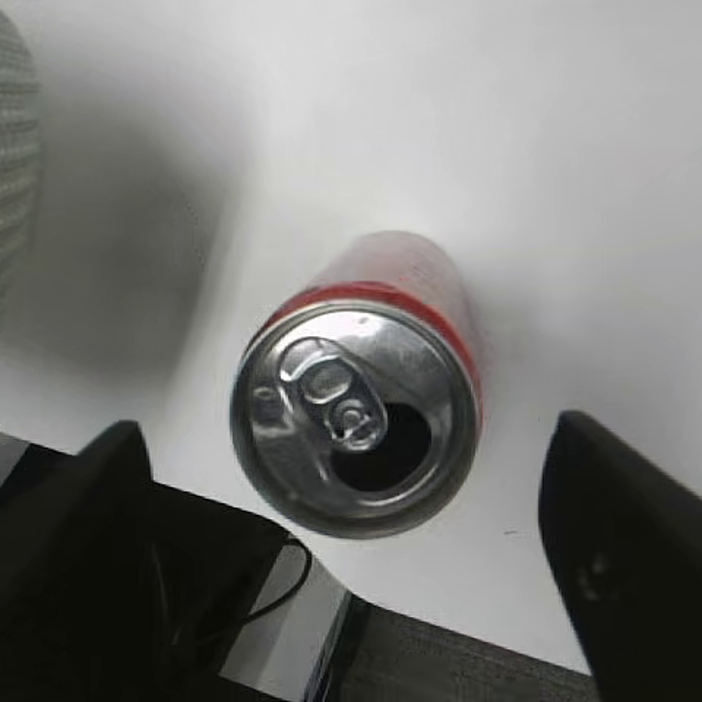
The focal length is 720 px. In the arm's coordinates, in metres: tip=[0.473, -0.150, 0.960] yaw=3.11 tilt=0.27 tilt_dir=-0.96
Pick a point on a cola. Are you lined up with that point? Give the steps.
Cola: pixel (360, 411)
Where the gripper would land: (369, 414)
Error right in the image ~ -0.002 m
Error up in the image ~ 0.001 m
Image right, in the arm's axes = (cos(yaw), sin(yaw)) = (cos(3.11), sin(3.11)) = (-1.000, 0.032)
Image up, in the arm's axes = (-sin(yaw), cos(yaw)) = (-0.032, -1.000)
Move = error right * image right + error up * image up = -0.002 * (-1.000, 0.032) + 0.001 * (-0.032, -1.000) = (0.002, -0.001) m
New position = tip + move = (0.473, -0.150) + (0.002, -0.001) = (0.475, -0.151) m
Distance to move = sqrt(0.002**2 + (-0.001)**2) = 0.002 m
Lined up (within 0.02 m)? 0.002 < 0.02, so yes
